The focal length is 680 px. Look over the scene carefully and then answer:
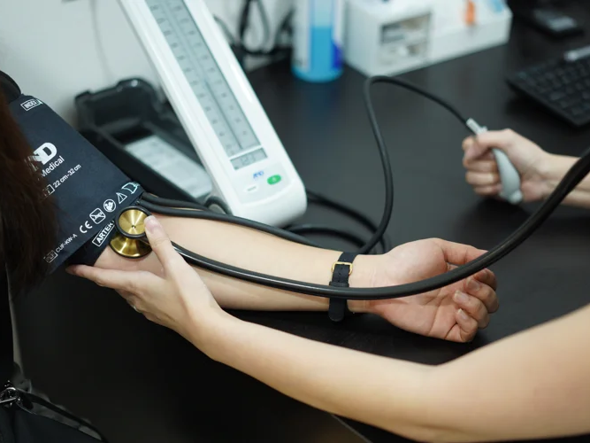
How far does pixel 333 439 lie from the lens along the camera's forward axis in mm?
693

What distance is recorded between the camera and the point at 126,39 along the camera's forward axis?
1.04 meters

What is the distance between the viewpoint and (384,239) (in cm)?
83

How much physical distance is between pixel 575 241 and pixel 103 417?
2.35 feet

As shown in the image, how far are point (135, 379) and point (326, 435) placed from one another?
34cm

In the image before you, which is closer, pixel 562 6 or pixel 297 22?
pixel 297 22

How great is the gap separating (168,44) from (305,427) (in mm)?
469

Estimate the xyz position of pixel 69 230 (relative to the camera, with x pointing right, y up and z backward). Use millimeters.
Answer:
(-242, -10, -738)

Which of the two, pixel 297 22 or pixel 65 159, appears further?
pixel 297 22

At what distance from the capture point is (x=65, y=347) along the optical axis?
3.41 ft

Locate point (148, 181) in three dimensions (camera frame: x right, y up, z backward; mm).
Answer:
(-190, 52, -887)

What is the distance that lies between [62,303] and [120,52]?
384 millimetres

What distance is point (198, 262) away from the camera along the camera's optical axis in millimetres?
707

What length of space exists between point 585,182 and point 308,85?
0.50 metres

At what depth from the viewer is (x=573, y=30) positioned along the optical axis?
4.21ft

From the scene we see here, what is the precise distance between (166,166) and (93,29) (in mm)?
241

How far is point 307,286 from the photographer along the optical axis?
67 cm

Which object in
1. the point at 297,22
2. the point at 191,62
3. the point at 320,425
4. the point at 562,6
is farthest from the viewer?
the point at 562,6

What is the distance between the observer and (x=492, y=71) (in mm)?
1201

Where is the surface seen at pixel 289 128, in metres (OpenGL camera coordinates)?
(-0.01, 0.14, -1.06)

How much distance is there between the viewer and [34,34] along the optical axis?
94cm

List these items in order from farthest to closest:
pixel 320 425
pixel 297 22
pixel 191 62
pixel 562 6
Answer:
pixel 562 6 → pixel 297 22 → pixel 191 62 → pixel 320 425

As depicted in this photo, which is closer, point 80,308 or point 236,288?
point 236,288
